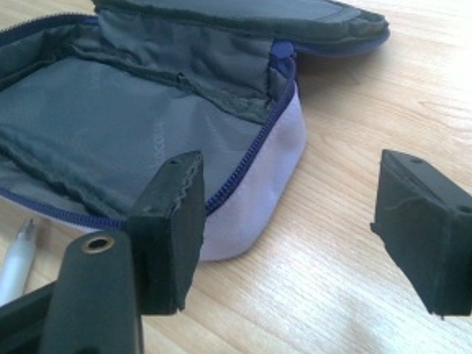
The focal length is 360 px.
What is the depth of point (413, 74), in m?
0.22
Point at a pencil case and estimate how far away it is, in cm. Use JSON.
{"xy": [79, 95], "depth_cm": 23.5}
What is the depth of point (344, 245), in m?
0.16
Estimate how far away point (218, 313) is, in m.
0.14
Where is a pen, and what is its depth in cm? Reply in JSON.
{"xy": [20, 256], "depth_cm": 16.2}
